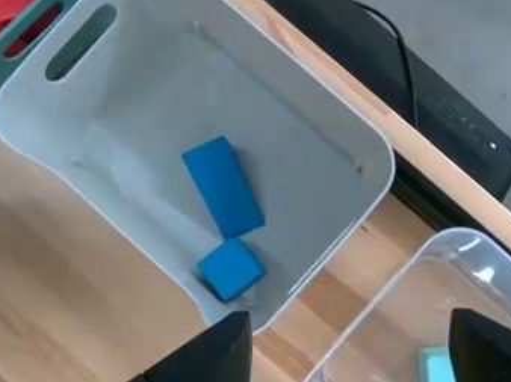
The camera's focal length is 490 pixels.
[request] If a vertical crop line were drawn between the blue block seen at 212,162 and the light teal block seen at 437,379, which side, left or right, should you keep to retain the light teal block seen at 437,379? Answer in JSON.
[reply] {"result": "right"}
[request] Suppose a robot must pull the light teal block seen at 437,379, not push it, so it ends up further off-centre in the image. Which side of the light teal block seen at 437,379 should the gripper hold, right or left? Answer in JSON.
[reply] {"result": "right"}
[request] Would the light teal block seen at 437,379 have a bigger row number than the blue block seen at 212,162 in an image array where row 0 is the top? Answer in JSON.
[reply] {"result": "yes"}
